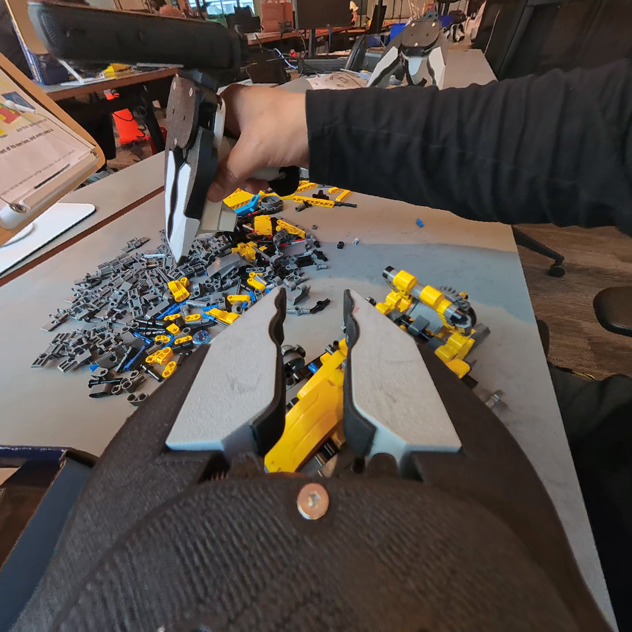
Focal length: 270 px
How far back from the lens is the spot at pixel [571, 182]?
21.6 centimeters

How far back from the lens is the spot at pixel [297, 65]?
92.0 centimeters

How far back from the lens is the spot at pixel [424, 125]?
22.0 centimeters

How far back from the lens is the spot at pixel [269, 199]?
42.7 centimeters

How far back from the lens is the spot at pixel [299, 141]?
23.6 centimeters

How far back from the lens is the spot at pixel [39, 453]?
13.3 centimeters

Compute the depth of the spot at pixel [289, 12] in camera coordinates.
310.6 centimeters

